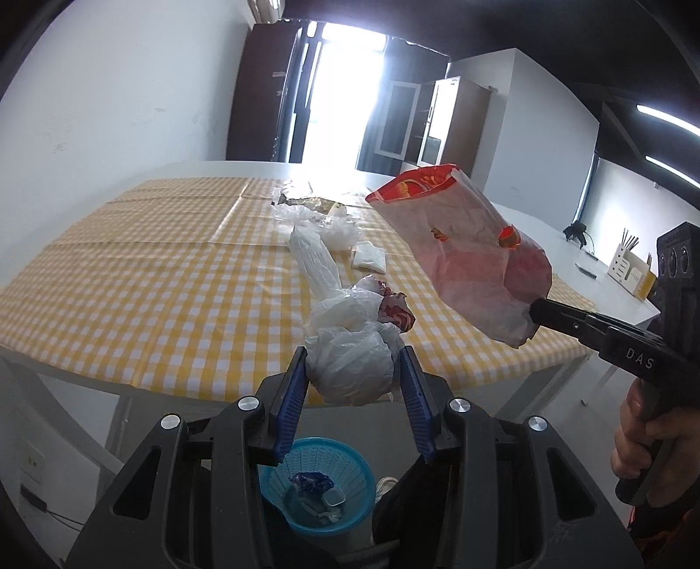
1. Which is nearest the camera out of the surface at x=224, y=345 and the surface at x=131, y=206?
the surface at x=224, y=345
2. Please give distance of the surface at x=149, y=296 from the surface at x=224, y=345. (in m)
0.12 meters
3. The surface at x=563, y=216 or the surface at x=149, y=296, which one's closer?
the surface at x=149, y=296
